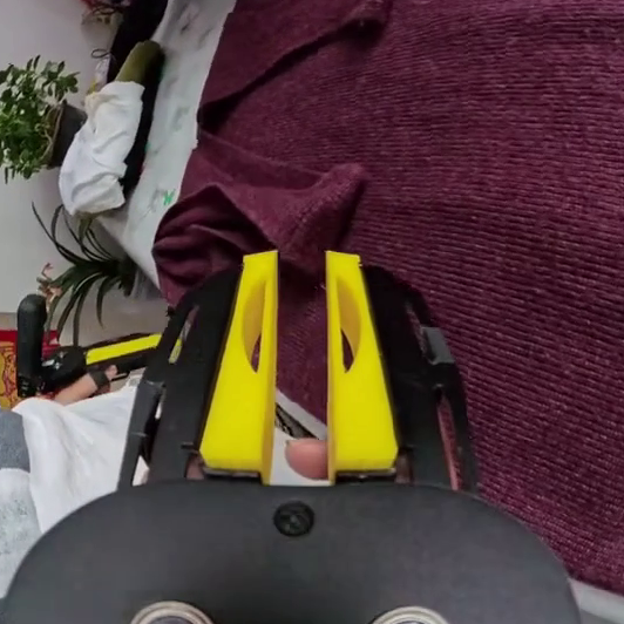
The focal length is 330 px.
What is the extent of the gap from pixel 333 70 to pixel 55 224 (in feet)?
4.372

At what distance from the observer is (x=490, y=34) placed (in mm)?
137

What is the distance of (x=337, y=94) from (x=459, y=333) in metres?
0.197

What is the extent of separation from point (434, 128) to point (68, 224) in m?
1.409

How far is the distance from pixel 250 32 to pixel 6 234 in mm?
1394

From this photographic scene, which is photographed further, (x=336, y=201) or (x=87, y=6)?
(x=87, y=6)

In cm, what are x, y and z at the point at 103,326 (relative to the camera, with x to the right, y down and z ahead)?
(-97.3, 9.5, 136.6)

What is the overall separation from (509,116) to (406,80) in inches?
3.11

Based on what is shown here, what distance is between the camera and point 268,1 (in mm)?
271

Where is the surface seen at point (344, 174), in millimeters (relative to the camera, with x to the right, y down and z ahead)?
(24, -94, 214)

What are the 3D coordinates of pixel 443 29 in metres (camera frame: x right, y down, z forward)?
(0.093, -0.179, 0.157)

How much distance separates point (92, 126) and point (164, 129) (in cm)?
19.7

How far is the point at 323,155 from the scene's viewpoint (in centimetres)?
23.5

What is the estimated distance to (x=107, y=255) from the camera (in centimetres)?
125.4

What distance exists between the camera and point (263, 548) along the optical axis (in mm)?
46

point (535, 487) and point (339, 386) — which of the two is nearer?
point (339, 386)

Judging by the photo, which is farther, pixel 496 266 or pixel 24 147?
pixel 24 147

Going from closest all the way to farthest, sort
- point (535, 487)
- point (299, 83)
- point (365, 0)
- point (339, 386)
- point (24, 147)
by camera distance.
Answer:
point (339, 386)
point (535, 487)
point (365, 0)
point (299, 83)
point (24, 147)

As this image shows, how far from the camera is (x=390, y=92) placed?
0.190m

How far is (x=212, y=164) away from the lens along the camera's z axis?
33.0 centimetres

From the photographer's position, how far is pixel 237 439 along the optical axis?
0.220 ft

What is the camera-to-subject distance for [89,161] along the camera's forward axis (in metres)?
0.501

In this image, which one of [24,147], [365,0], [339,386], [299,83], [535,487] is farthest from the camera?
[24,147]
